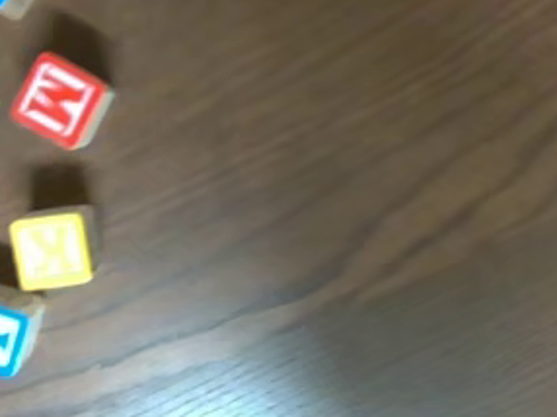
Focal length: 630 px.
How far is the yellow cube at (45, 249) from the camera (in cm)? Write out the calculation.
Actual size ≈ 3.4 cm
Edges: (15, 253), (94, 244)
Apparent size = √((94 - 15)² + (253 - 244)²) = 80 px
Distance = focal length · actual size / apparent size = 630 · 3.4 / 80 = 26.8 cm
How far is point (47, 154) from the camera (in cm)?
29.2
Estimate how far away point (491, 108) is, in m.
0.297
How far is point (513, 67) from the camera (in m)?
0.294
